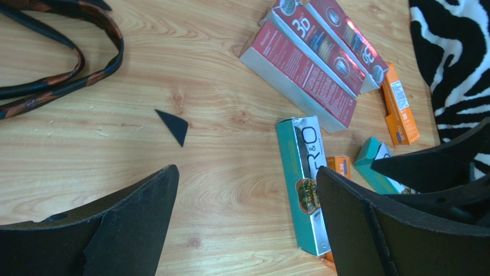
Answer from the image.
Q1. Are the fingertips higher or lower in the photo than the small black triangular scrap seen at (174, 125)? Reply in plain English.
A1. The fingertips are lower in the photo.

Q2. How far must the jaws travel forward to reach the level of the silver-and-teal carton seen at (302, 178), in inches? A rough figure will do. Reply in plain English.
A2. The axial distance from the jaws to the silver-and-teal carton seen at (302, 178) is 4 inches.

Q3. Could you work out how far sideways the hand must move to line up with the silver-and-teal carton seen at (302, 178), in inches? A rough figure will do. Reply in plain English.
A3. Taken left-right from the claw, the silver-and-teal carton seen at (302, 178) is located 3 inches right.

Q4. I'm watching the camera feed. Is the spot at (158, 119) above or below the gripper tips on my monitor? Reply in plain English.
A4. The spot at (158, 119) appears above the gripper tips in the 2D image.

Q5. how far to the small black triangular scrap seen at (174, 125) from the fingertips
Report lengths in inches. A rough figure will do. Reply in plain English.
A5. The small black triangular scrap seen at (174, 125) is located 7 inches from the end effector's fingertips.

